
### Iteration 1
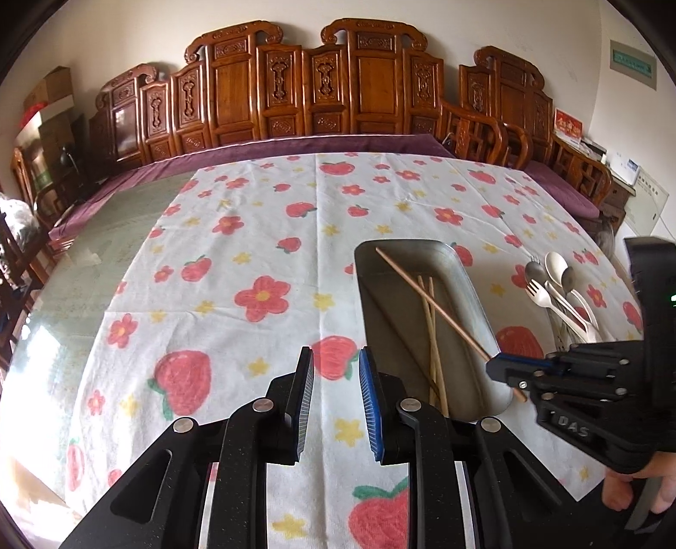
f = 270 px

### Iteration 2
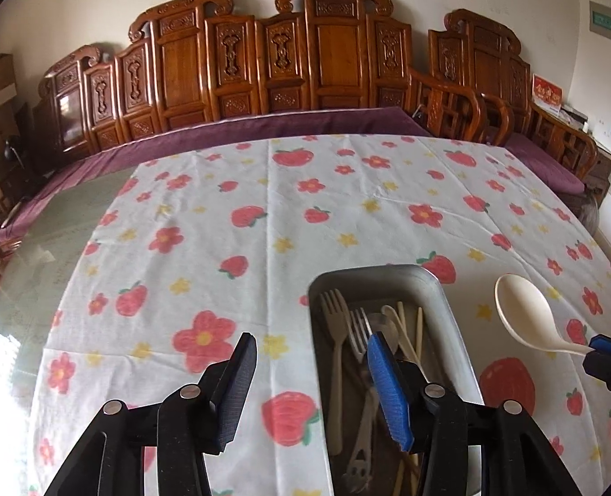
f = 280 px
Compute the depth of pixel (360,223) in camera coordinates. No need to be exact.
372mm
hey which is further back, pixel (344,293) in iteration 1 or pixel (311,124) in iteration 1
pixel (311,124) in iteration 1
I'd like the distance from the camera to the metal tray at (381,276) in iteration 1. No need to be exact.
329mm
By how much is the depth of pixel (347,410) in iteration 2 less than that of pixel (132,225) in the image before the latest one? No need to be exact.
253mm
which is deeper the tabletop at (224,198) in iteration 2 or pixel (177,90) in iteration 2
pixel (177,90) in iteration 2
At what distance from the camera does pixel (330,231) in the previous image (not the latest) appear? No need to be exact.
399mm
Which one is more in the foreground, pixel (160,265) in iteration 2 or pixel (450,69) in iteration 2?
pixel (160,265) in iteration 2
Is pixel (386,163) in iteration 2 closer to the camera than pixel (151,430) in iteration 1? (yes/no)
no
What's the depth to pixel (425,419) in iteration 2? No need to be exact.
64mm
